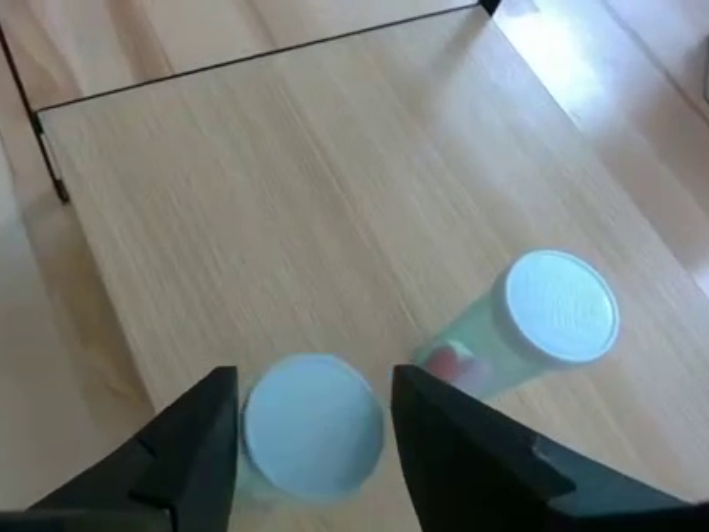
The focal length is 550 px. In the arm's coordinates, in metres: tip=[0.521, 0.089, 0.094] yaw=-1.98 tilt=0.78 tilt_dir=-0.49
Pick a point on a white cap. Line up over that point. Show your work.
White cap: pixel (313, 422)
Spot straight below the gripper: (329, 394)
Offset right in the picture ≈ -0.004 m
Offset up in the picture ≈ -0.007 m
Picture right, in the arm's axes = (cos(yaw), sin(yaw)) = (cos(-1.98), sin(-1.98)) = (-0.398, -0.917)
Picture up, in the arm's axes = (-sin(yaw), cos(yaw)) = (0.917, -0.398)
Move = offset right × picture right + offset up × picture up = -0.004 × (-0.398, -0.917) + (-0.007) × (0.917, -0.398) = (-0.005, 0.006) m
Goal = tip + move = (0.521, 0.089) + (-0.005, 0.006) = (0.516, 0.095) m
Distance to move = √((-0.005)² + 0.006²) = 0.008 m
Lined up already (within 0.02 m)? 0.008 < 0.02, so yes
